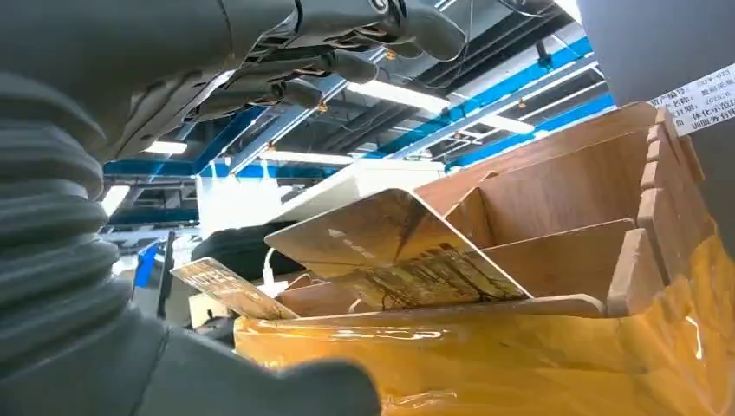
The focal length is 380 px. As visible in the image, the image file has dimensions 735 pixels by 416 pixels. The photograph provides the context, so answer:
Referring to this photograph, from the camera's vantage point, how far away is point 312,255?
106mm

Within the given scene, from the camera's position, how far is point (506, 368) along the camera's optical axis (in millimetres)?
92

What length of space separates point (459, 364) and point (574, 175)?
14.7 cm

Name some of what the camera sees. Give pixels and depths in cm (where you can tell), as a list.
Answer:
- box (572,191)
- card (393,247): 8.9 cm

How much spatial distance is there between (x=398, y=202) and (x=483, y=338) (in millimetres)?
47

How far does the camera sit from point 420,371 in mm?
111

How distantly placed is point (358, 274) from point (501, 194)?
6.09 inches

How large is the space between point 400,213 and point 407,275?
28mm

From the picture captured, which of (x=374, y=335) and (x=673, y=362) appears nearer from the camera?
(x=673, y=362)

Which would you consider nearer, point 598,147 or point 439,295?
point 439,295

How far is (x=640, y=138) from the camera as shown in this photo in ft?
0.59

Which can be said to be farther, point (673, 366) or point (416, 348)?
point (416, 348)

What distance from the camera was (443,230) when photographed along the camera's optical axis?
7.7 centimetres

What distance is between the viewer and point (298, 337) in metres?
0.16

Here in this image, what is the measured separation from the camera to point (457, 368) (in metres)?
0.10

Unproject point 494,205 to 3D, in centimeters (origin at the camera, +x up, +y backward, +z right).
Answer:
(0.3, -23.7, 8.1)

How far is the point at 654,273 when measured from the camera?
90 millimetres

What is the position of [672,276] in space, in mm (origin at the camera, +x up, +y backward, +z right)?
(-17, -96, 79)
